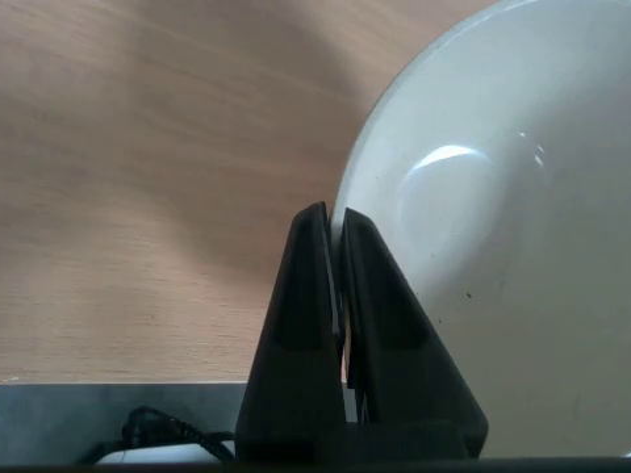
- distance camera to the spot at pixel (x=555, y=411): 0.159 meters.
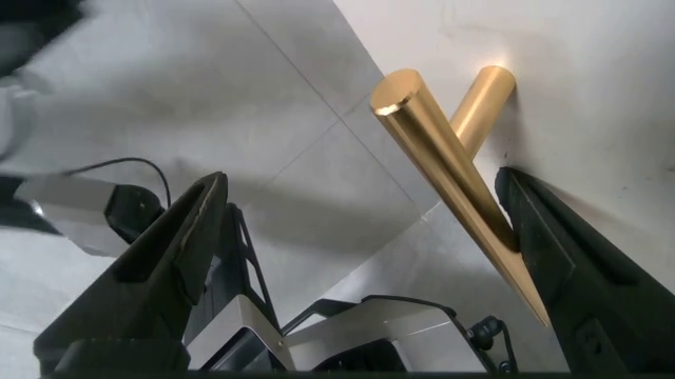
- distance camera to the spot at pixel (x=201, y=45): 0.558 meters.
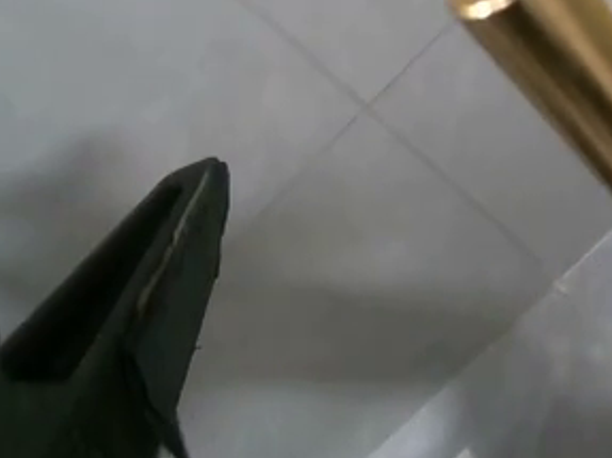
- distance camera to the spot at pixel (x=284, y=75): 0.638 meters.
